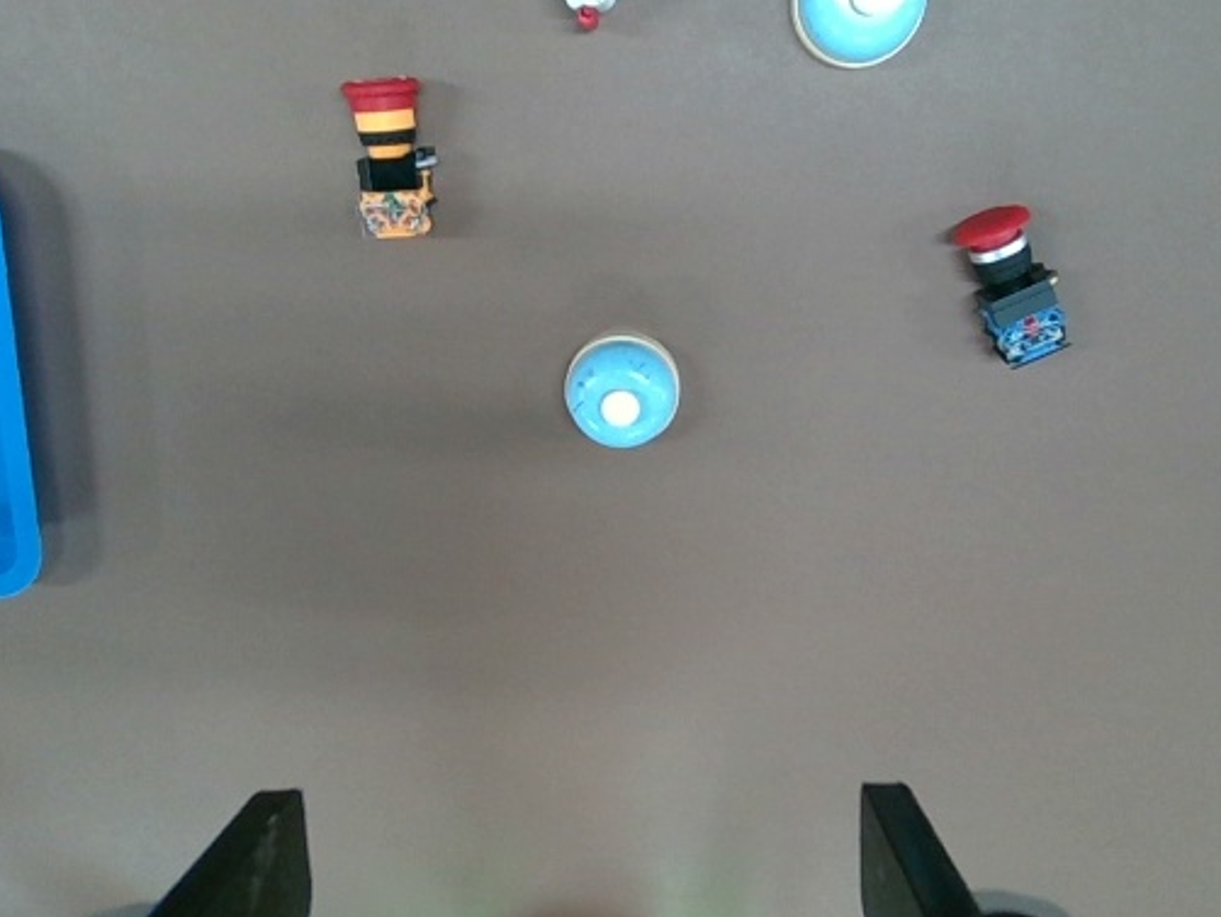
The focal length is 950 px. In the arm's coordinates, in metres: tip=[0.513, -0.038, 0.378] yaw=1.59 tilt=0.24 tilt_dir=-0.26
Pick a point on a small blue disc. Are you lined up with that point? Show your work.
Small blue disc: at (621, 385)
Going straight down, the gripper lands at: (663, 337)
Error right in the picture ~ -0.021 m
Error up in the picture ~ -0.018 m
Picture right, in the arm's axes = (cos(yaw), sin(yaw)) = (cos(1.59), sin(1.59)) = (-0.019, 1.000)
Picture up, in the arm's axes = (-sin(yaw), cos(yaw)) = (-1.000, -0.019)
Move = error right * picture right + error up * picture up = -0.021 * (-0.019, 1.000) + (-0.018) * (-1.000, -0.019) = (0.018, -0.021) m
New position = tip + move = (0.513, -0.038) + (0.018, -0.021) = (0.531, -0.059) m
Distance to move = sqrt(0.018**2 + (-0.021)**2) = 0.028 m
Lined up (within 0.02 m)? 0.028 >= 0.02, so no
